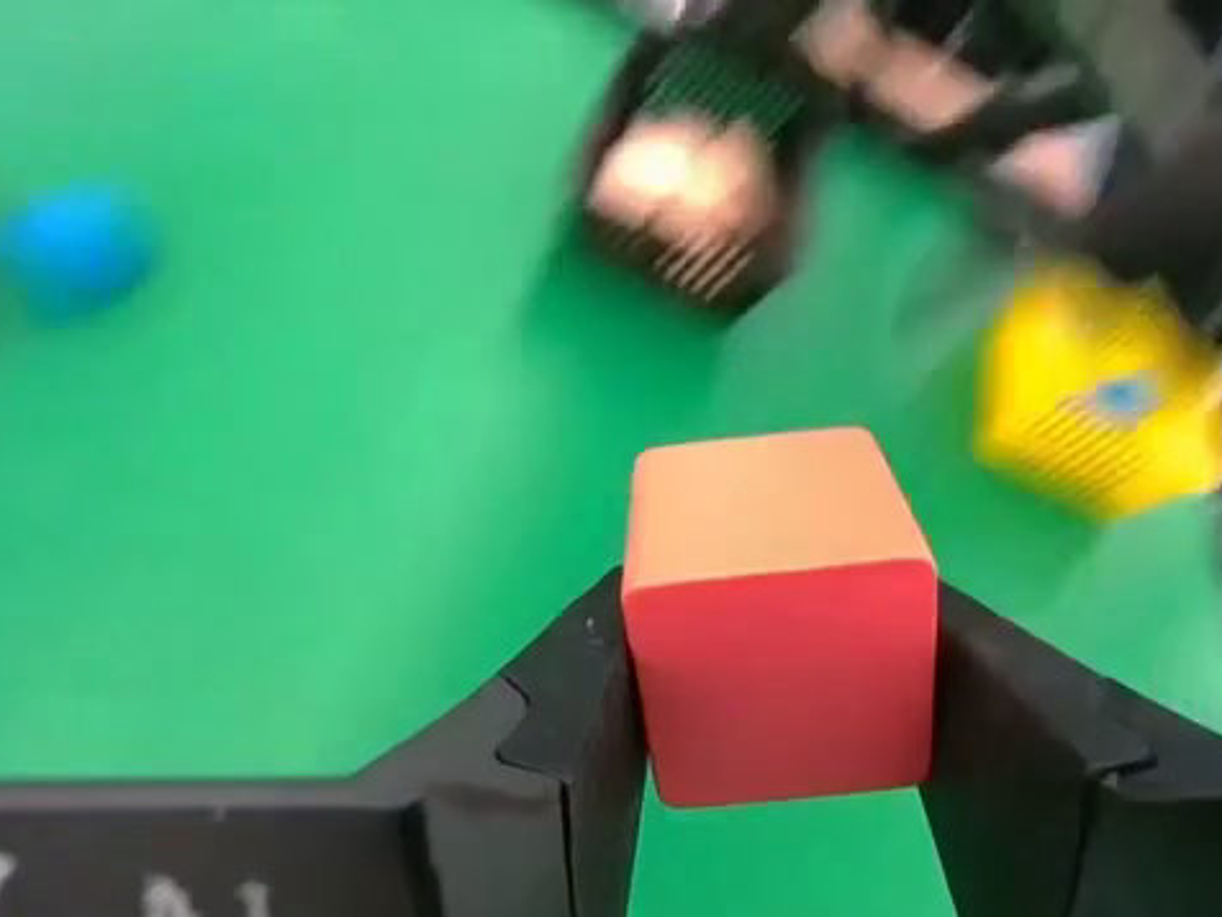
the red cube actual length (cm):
4.4
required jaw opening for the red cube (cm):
3.1
